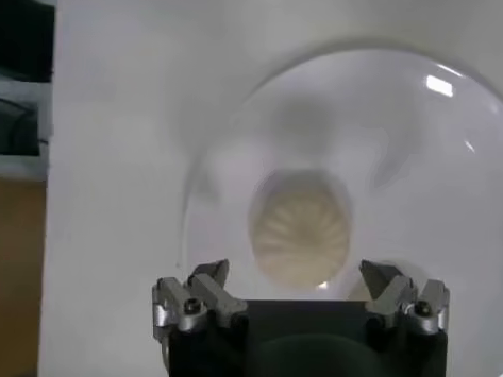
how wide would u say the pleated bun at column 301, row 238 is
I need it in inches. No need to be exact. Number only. 3
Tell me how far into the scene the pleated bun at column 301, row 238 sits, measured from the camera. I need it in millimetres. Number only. 291
